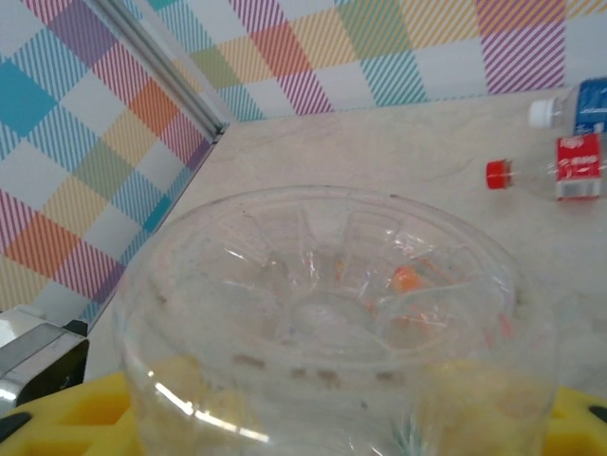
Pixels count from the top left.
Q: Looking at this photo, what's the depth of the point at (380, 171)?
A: Around 0.523 m
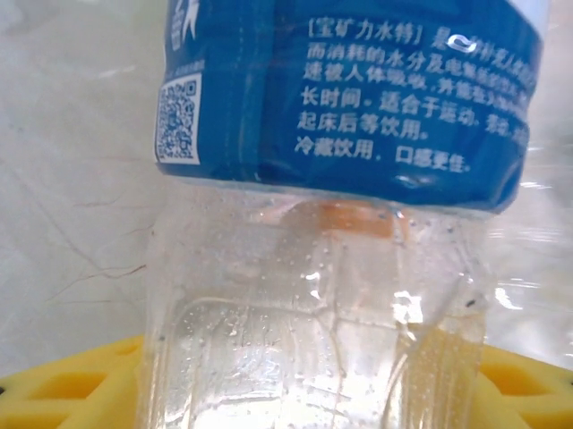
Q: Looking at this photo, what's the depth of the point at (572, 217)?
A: Around 0.187 m
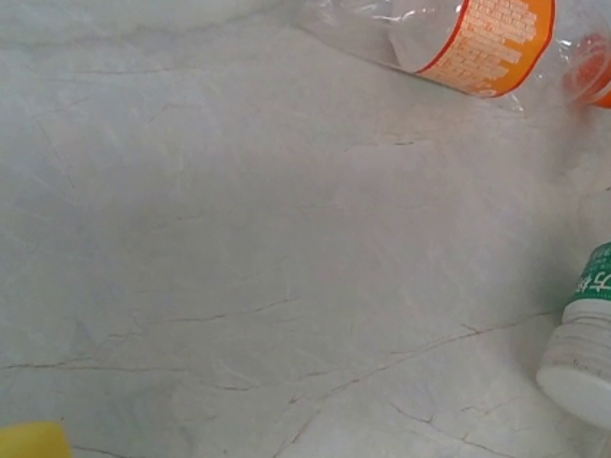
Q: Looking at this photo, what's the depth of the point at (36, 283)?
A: Around 0.170 m
